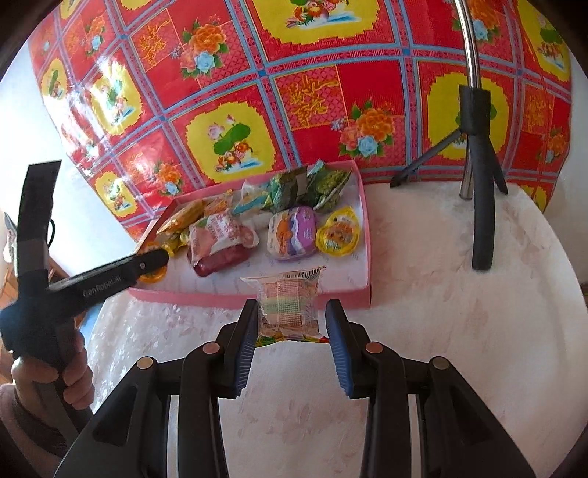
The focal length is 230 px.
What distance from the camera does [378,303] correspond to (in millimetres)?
161

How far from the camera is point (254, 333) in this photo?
101mm

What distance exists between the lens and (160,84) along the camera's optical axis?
0.185 m

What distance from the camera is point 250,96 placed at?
202mm

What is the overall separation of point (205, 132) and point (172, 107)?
0.060 meters

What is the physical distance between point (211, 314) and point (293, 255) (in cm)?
9.5

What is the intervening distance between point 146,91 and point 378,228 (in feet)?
1.077

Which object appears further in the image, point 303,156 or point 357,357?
point 303,156

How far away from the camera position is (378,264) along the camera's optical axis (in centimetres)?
18.5

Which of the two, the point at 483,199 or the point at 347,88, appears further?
the point at 347,88

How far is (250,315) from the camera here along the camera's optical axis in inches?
3.90

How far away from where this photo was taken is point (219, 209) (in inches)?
10.45

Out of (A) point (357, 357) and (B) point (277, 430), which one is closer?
(A) point (357, 357)

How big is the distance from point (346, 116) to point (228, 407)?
28.8 cm

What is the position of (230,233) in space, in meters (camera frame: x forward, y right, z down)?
(0.217, -0.064, -0.013)

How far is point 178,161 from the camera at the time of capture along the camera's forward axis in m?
0.278

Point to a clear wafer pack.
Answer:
[289, 307]

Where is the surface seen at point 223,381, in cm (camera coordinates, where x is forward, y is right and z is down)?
(6.3, -2.4, 4.5)
